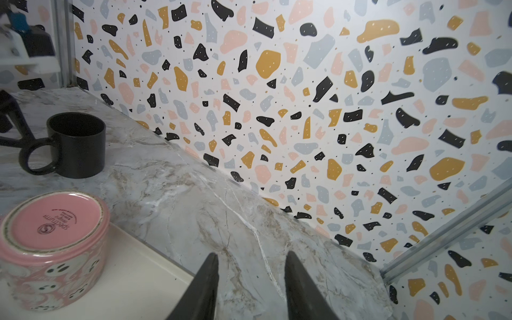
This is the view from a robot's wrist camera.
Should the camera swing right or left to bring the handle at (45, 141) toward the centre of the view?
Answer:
Left.
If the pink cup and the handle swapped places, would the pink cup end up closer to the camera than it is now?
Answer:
No.
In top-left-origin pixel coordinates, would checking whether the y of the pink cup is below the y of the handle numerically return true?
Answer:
No.
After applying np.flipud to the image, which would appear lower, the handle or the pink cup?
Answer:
The handle.
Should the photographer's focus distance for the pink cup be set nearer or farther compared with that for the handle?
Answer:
Nearer.
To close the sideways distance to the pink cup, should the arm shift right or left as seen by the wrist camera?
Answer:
Left.
